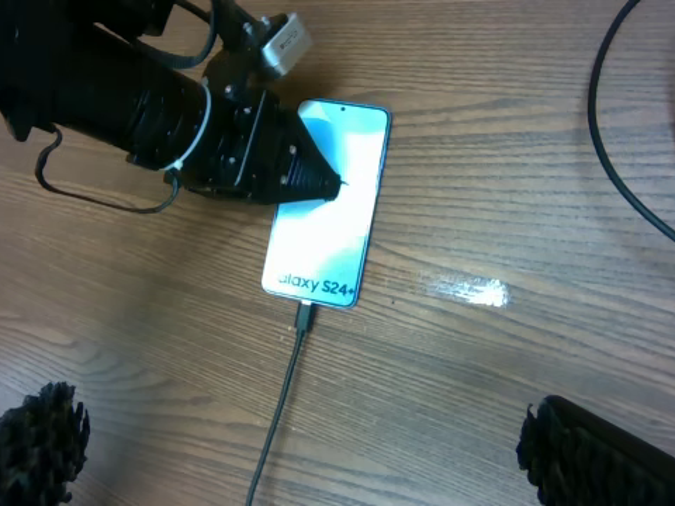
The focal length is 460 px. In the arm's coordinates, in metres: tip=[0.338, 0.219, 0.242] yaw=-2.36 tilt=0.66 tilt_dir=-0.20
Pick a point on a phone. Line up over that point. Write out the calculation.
Phone: pixel (321, 229)
Spot straight below the gripper: (454, 334)
Gap right in the picture ≈ -0.100 m
Gap up in the picture ≈ 0.080 m
Picture right, in the arm's axes = (cos(yaw), sin(yaw)) = (cos(-2.36), sin(-2.36)) = (-0.710, -0.704)
Picture up, in the arm's axes = (-sin(yaw), cos(yaw)) = (0.704, -0.710)
Move = gap right × picture right + gap up × picture up = -0.100 × (-0.710, -0.704) + 0.080 × (0.704, -0.710) = (0.127, 0.014) m
New position = tip + move = (0.338, 0.219) + (0.127, 0.014) = (0.465, 0.233) m
Length of the move = √(0.127² + 0.014²) = 0.128 m
Lined up before moving (within 0.02 m)? 0.128 ≥ 0.02, so no
